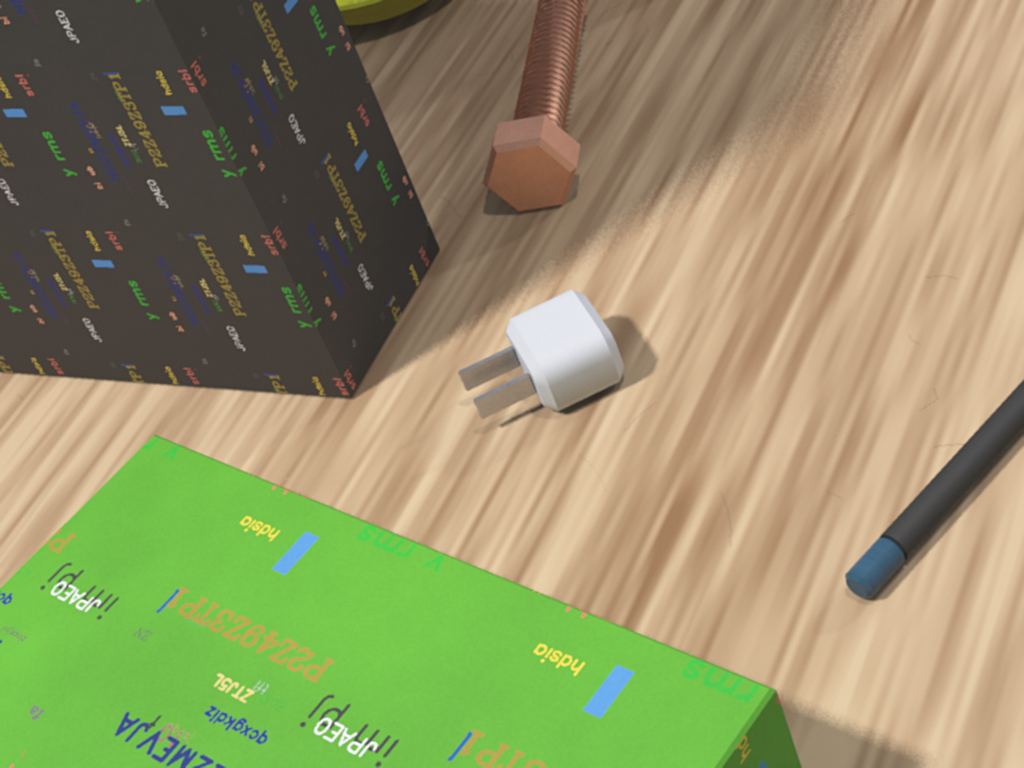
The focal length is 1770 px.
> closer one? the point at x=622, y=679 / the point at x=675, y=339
point at x=622, y=679
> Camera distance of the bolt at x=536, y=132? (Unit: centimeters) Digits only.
51
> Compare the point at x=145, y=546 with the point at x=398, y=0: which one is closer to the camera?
point at x=145, y=546
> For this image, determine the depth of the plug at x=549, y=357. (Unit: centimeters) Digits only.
44
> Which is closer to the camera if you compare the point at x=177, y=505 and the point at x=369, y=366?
point at x=177, y=505
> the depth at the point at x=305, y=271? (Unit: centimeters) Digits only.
46
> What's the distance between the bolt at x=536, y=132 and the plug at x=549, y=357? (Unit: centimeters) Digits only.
9
